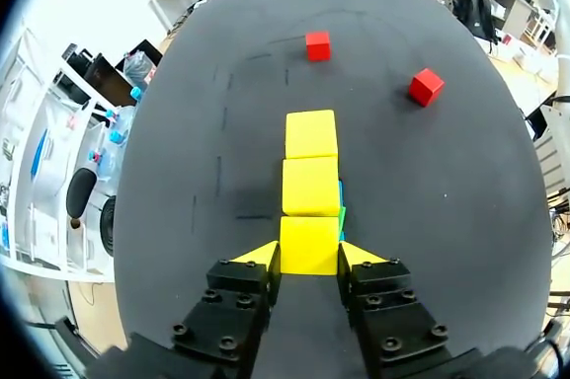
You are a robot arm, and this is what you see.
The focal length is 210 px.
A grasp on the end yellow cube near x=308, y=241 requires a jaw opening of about 3 centimetres.
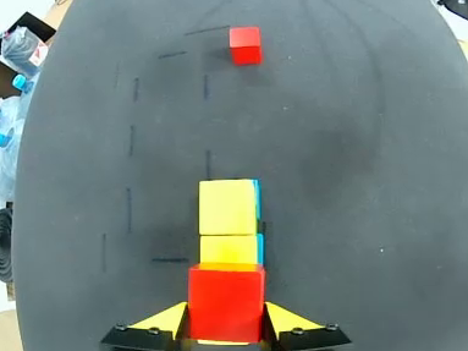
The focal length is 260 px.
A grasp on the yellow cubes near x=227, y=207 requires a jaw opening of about 3 centimetres.
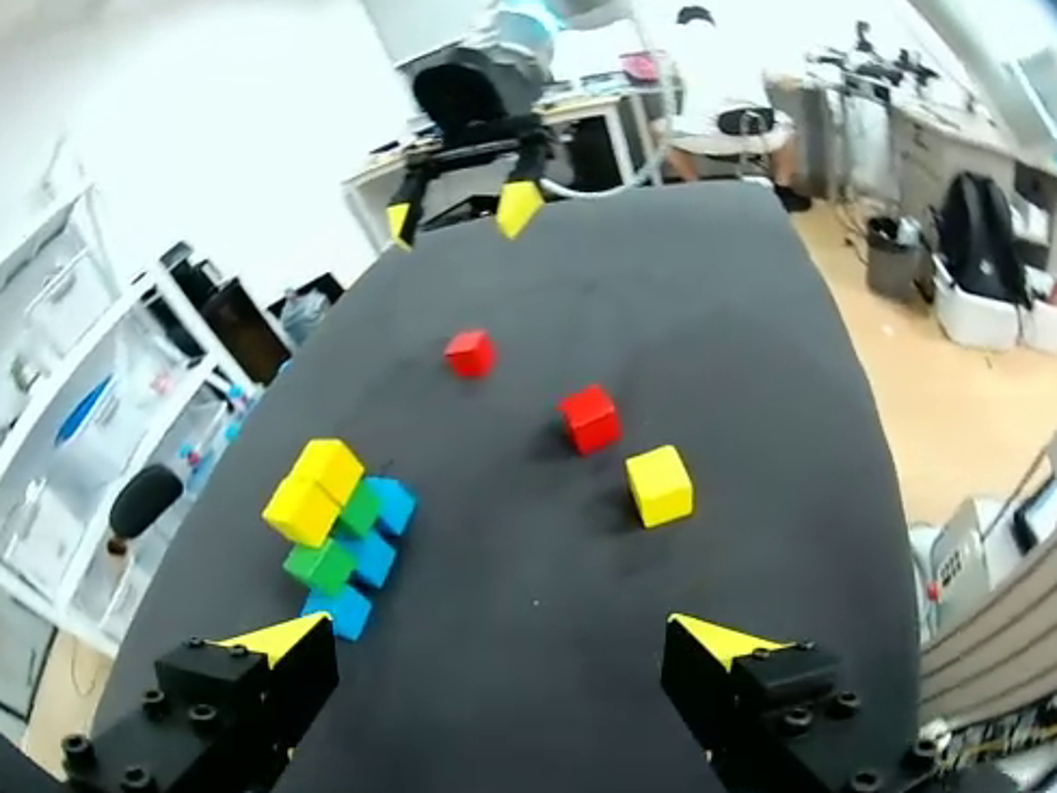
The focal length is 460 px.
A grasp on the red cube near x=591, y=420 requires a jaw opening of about 4 centimetres.
